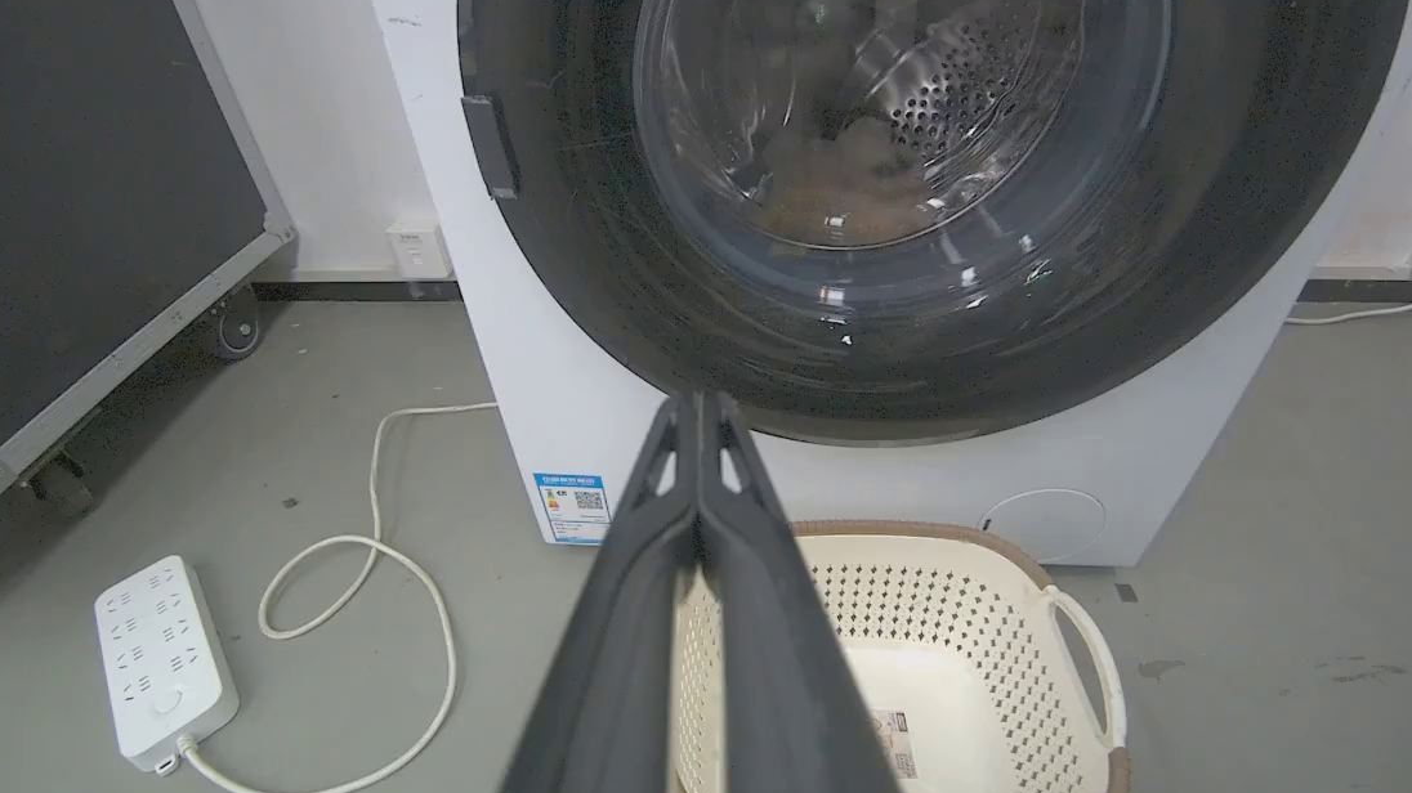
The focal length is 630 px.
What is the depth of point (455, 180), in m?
0.429
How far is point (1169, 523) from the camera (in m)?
0.695
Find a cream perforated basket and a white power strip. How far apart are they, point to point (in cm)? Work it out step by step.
Cream perforated basket: pixel (943, 601), depth ≈ 56.3 cm
White power strip: pixel (175, 700), depth ≈ 57.2 cm
Gap across the image ≈ 72.2 cm
Depth gap = 57.2 − 56.3 = 0.9 cm
Total distance = √(gap across the image² + depth gap²) = √(72.2² + 0.9²) = 72.2 cm
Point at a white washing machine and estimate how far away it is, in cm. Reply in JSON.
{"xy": [897, 177], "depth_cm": 43.1}
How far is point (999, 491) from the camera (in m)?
0.570
